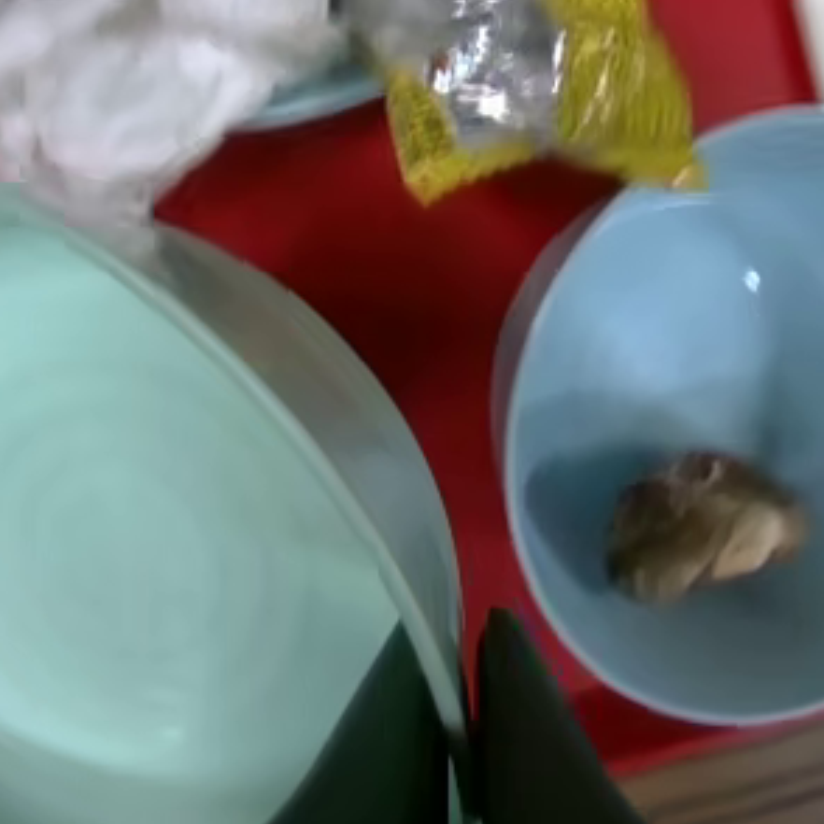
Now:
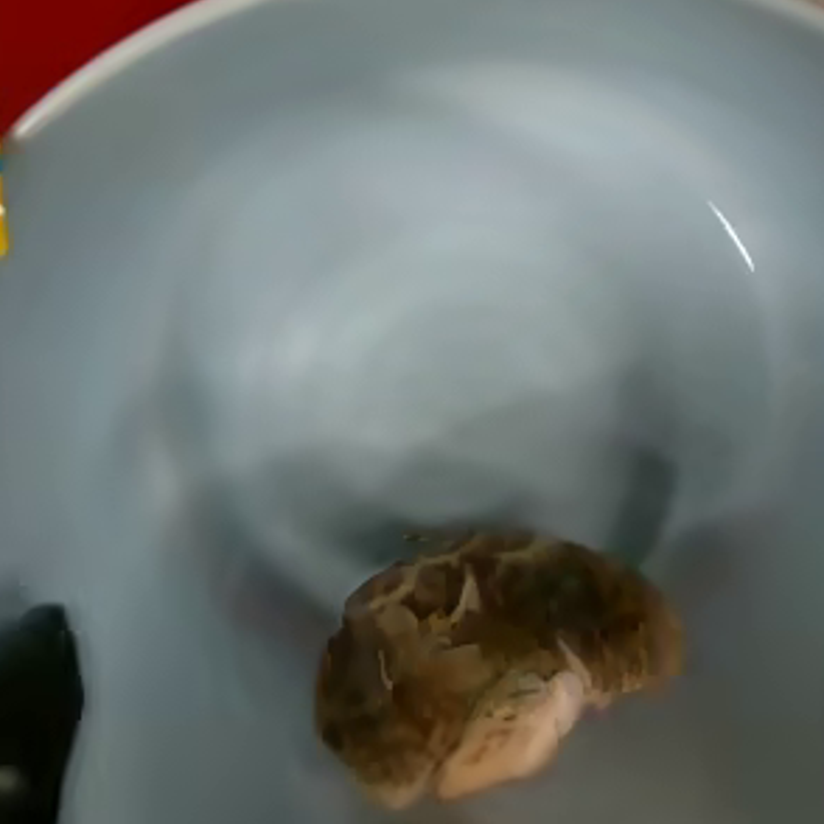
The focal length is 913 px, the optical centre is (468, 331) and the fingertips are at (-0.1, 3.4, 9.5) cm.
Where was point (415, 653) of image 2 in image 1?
[694, 494]
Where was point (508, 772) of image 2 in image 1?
[747, 567]
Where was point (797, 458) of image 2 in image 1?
out of view
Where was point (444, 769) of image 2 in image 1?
[719, 554]
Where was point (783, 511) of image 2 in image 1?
out of view
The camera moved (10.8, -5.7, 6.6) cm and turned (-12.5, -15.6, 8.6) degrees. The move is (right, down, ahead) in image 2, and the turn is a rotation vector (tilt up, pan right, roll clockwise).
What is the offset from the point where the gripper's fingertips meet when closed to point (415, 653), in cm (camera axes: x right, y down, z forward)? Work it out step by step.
Match in image 1: (694, 494)
Lens distortion: small
Corrected for the turn = (694, 494) rotated by (12.5, 15.6, -8.6) degrees = (990, 240)
Disparity in x = 990 - 415 = 575 px
Pixels from centre = 990 - 468 = 522 px
Depth = (focal length * move right - pixels from centre * move ahead) / disparity = (913 * 10.8 - 522 * 6.6) / 575 = (9860.4 - 3445.2) / 575 = 6415.2 / 575 = 11.2 cm
Right of the camera = (x - centre x) * depth / focal length = (415 - 468) * 11.2 / 913 = -0.7 cm
Down from the camera = (y - centre y) * depth / focal length = (653 - 331) * 11.2 / 913 = 4.0 cm
Offset = (right, down, depth) - fingertips = (-0.7, 4.0, 11.2) - (-0.1, 3.4, 9.5) = (-0.6, 0.6, 1.7) cm
Is that point where the fingertips would close? maybe
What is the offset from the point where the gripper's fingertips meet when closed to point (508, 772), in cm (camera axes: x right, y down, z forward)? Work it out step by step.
Match in image 1: (747, 567)
Lens distortion: small
Corrected for the turn = (747, 567) rotated by (12.5, 15.6, -8.6) degrees = (1060, 311)
Disparity in x = 1060 - 508 = 552 px
Pixels from centre = 1060 - 468 = 592 px
Depth = (focal length * move right - pixels from centre * move ahead) / disparity = (913 * 10.8 - 592 * 6.6) / 552 = (9860.4 - 3907.2) / 552 = 5953.2 / 552 = 10.8 cm
Right of the camera = (x - centre x) * depth / focal length = (508 - 468) * 10.8 / 913 = 0.5 cm
Down from the camera = (y - centre y) * depth / focal length = (772 - 331) * 10.8 / 913 = 5.2 cm
Offset = (right, down, depth) - fingertips = (0.5, 5.2, 10.8) - (-0.1, 3.4, 9.5) = (0.6, 1.8, 1.3) cm
Is that point where the fingertips would close? no
